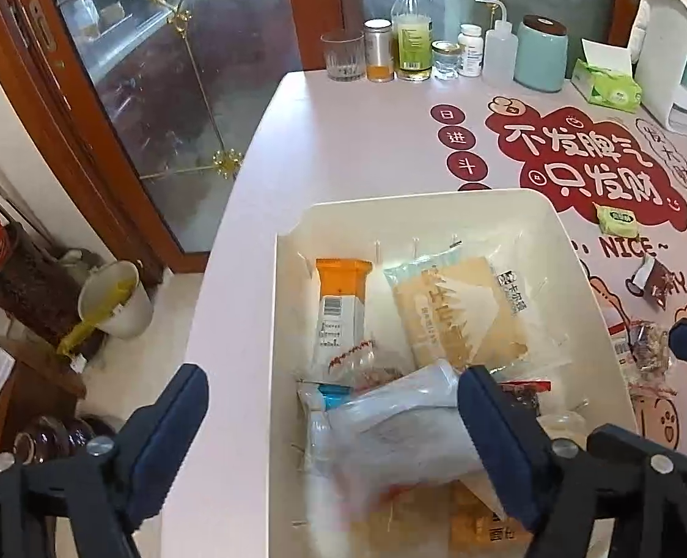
Q1. What is the depth value of the spot at (284, 273)?
[A] 11.6 inches
[B] 6.7 inches
A1. [A]

Q2. Work out which of the spot at (244, 401) and the spot at (441, 25) is closer to the camera.
[A] the spot at (244, 401)
[B] the spot at (441, 25)
A2. [A]

Q3. Tell me how far it is between the spot at (244, 401) and the spot at (437, 169).
[A] 23.1 inches
[B] 5.2 inches
[C] 8.5 inches
[D] 14.0 inches
A3. [D]

Q4. At what distance from the camera does the spot at (617, 100) appear?
[A] 8.7 inches
[B] 20.8 inches
[C] 32.2 inches
[D] 13.4 inches
A4. [B]

